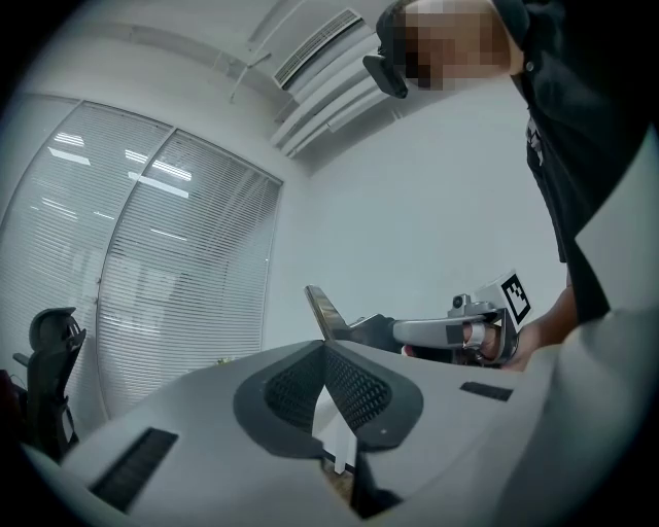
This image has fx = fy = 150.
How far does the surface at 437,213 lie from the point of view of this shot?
709 millimetres
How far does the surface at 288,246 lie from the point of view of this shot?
1309 millimetres
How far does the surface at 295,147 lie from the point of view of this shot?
1365 millimetres
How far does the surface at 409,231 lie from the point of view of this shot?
793 millimetres
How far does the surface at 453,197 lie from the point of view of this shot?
661 millimetres
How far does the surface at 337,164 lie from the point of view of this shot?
1374 millimetres
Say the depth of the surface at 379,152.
1065 millimetres
